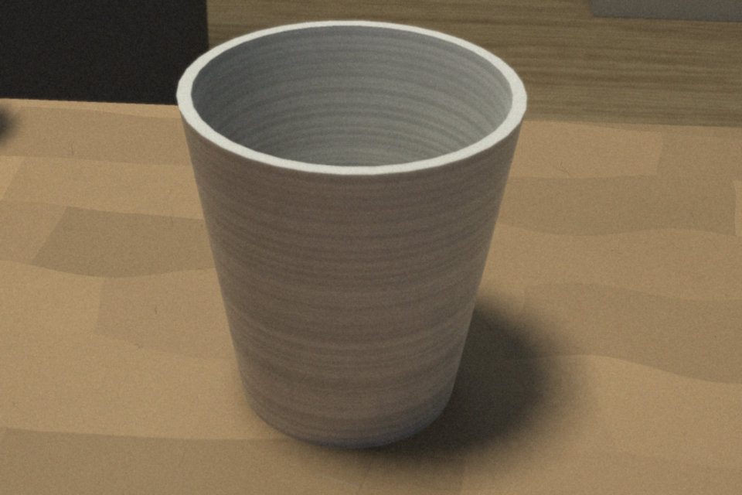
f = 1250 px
Prompt: Estimate how far from the lens point x=318, y=47 is.
Response: 30.4 cm

Prompt: Depth-wise, point x=351, y=39 or the cup at x=349, y=244: which comes first?
Response: the cup at x=349, y=244

Prompt: Quick one: depth of point x=504, y=472?
Response: 28.9 cm

Prompt: Depth estimate for point x=72, y=116, please.
Response: 43.5 cm

Prompt: Can you tell me whether point x=433, y=361 or point x=319, y=209 is closer to the camera?
Response: point x=319, y=209

Prompt: If I'm looking through this camera, how far away is point x=221, y=186?
Response: 25.8 cm

